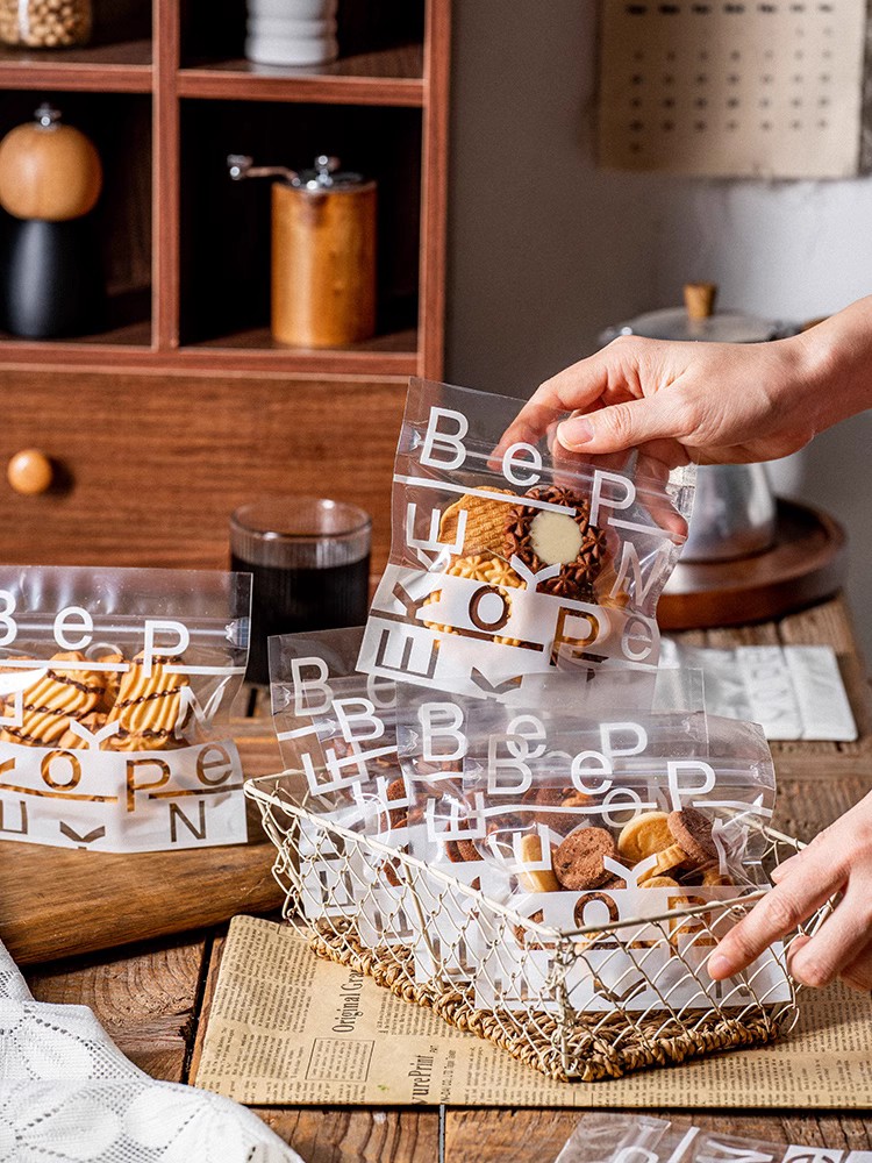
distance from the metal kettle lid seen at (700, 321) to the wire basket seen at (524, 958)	65 centimetres
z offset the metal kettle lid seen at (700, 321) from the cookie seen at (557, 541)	42 centimetres
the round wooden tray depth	156 centimetres
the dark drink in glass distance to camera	139 centimetres
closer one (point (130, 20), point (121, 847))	point (121, 847)
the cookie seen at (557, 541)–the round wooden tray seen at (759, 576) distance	44 centimetres
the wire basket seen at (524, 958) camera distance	104 centimetres
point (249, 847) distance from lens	119 centimetres
